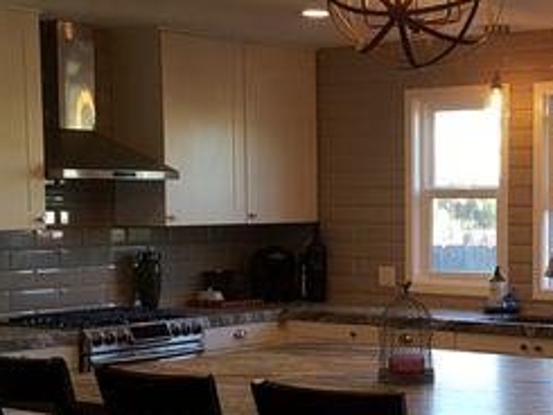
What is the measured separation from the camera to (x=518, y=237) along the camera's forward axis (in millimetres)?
5911

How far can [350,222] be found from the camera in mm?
6625

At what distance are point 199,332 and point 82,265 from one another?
793 mm

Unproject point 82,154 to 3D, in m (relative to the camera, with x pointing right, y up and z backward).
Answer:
(-0.89, 0.24, -5.67)

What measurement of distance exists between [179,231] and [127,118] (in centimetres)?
75

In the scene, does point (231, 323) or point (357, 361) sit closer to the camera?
point (357, 361)

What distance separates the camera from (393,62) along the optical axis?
626cm

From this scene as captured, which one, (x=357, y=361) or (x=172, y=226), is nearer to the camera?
(x=357, y=361)

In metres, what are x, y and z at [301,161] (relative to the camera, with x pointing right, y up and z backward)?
(0.14, 0.26, -6.66)

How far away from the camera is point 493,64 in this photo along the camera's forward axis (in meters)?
5.99

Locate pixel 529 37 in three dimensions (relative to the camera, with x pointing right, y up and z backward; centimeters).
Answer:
(124, 84, -583)

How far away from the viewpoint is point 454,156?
20.6ft

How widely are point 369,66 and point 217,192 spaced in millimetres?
1095

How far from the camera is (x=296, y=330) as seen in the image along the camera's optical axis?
6.12 m

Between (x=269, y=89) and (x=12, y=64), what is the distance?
1617 millimetres

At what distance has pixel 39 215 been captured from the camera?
5.44 meters

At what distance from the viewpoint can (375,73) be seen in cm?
646

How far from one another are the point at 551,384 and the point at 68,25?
339 centimetres

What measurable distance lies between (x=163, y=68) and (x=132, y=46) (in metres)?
0.22

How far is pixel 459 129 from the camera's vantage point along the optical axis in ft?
20.6
